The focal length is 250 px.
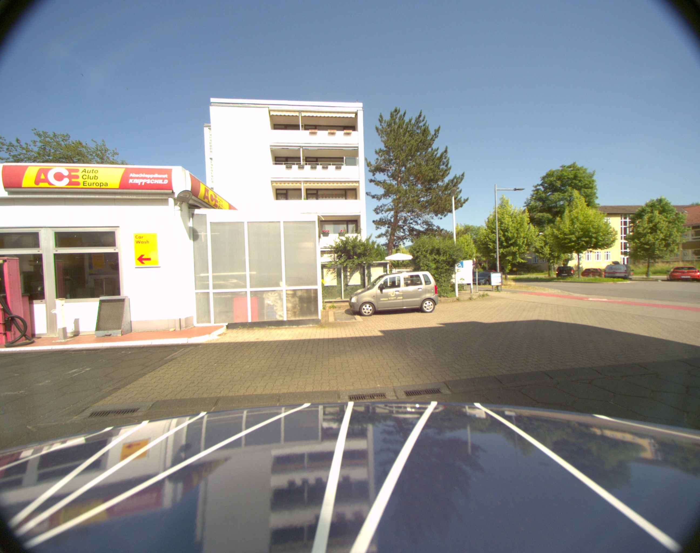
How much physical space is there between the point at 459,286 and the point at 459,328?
9369 millimetres

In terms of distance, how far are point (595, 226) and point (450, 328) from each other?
25635 mm

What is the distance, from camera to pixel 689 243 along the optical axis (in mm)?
45882

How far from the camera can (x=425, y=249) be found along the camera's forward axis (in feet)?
39.2

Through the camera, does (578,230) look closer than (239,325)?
No

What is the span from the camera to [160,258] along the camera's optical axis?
654 centimetres

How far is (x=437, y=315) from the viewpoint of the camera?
30.3 feet

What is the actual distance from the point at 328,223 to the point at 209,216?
14.3 meters

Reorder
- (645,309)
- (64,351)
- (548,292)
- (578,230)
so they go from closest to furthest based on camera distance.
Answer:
(64,351), (645,309), (548,292), (578,230)

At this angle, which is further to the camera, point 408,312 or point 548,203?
point 548,203

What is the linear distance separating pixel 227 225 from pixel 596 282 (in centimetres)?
2940

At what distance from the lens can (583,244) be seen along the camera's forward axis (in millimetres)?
23376

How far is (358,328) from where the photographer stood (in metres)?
7.61

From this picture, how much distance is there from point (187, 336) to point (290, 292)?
115 inches

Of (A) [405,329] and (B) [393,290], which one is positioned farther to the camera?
(B) [393,290]

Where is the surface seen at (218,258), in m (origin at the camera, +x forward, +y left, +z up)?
(7.10, 3.83, 0.61)

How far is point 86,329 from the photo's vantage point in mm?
6422

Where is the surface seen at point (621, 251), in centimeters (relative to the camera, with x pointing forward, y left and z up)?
(4443, -4880, 503)

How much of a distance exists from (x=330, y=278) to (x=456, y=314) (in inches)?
229

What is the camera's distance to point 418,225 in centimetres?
2384

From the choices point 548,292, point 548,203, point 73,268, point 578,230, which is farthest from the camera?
point 548,203

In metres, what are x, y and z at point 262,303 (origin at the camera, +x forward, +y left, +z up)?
(7.31, 2.64, -0.74)

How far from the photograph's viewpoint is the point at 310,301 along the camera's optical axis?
748cm
